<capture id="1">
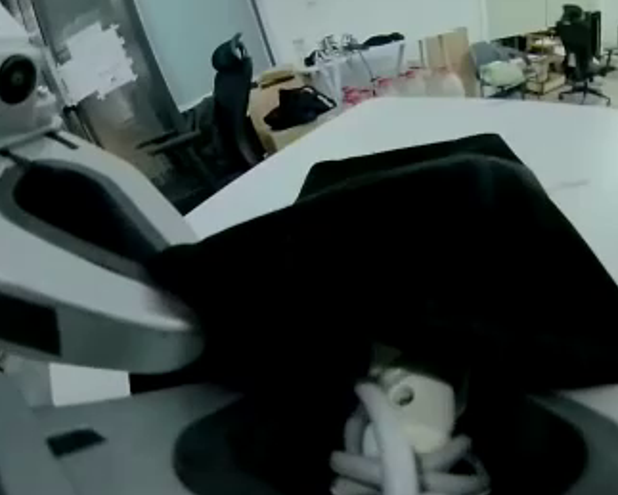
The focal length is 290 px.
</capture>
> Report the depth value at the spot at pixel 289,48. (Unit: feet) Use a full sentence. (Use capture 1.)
The spot at pixel 289,48 lies at roughly 6.7 feet from the camera.
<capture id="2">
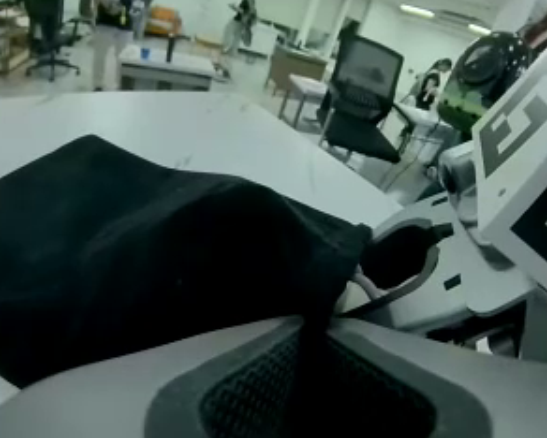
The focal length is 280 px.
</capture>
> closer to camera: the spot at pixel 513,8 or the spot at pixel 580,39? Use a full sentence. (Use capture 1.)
Looking at the spot at pixel 513,8 and the spot at pixel 580,39, the camera sits closer to the spot at pixel 580,39.
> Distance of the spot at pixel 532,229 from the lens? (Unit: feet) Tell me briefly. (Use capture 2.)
The spot at pixel 532,229 sits 0.2 feet from the camera.
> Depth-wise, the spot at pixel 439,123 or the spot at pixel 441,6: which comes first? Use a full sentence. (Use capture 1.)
Between the spot at pixel 439,123 and the spot at pixel 441,6, the one more in the foreground is the spot at pixel 439,123.
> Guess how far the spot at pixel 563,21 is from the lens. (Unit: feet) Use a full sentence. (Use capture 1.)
The camera sees the spot at pixel 563,21 at a depth of 5.2 feet.
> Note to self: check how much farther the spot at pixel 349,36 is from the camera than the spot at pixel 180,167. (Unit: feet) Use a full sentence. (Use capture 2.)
The difference in camera distance, the spot at pixel 349,36 minus the spot at pixel 180,167, is 3.8 feet.
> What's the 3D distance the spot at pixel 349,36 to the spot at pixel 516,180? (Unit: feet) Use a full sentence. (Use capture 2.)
As the crow flies, the spot at pixel 349,36 to the spot at pixel 516,180 is 6.1 feet.
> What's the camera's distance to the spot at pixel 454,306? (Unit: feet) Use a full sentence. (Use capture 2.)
The z-distance from the camera to the spot at pixel 454,306 is 0.3 feet.
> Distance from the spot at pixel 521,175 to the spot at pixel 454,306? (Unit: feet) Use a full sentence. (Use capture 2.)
Taking depth into account, the spot at pixel 454,306 and the spot at pixel 521,175 are 0.2 feet apart.
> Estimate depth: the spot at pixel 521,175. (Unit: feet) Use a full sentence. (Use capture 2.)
The depth at the spot at pixel 521,175 is 0.2 feet.
